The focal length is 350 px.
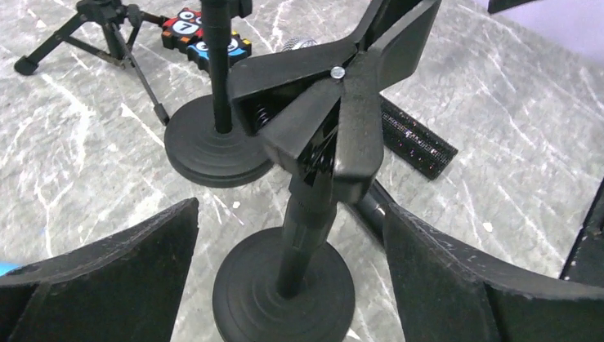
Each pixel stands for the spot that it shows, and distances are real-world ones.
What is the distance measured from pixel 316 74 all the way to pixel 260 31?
0.42m

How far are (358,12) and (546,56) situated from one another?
0.31m

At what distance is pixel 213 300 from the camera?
0.26m

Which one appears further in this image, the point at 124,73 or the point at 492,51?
the point at 492,51

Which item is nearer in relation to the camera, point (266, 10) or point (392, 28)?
point (392, 28)

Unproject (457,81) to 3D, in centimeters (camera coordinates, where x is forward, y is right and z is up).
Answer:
(47.8, 21.3, 12.3)

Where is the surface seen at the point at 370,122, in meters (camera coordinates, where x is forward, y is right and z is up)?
(0.094, 0.018, 0.013)

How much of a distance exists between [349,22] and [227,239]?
388 millimetres

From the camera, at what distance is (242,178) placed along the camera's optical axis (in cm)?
33.0

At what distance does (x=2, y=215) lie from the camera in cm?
28.8

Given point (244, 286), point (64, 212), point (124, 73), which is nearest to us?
point (244, 286)

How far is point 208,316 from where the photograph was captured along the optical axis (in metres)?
0.26

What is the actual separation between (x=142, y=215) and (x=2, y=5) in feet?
1.24

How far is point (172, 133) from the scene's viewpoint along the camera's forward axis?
0.34m

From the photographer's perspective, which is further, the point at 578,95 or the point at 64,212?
the point at 578,95

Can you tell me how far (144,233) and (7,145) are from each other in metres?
0.32

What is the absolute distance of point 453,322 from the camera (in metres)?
0.08

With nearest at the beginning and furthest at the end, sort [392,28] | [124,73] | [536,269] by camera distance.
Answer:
[392,28] → [536,269] → [124,73]

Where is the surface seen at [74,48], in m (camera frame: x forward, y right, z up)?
(0.417, -0.271, 0.146)

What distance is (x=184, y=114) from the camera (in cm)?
35.6

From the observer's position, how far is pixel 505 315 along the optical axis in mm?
60

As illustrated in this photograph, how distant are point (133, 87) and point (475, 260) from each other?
40.0 cm

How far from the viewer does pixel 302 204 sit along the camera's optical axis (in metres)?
0.15
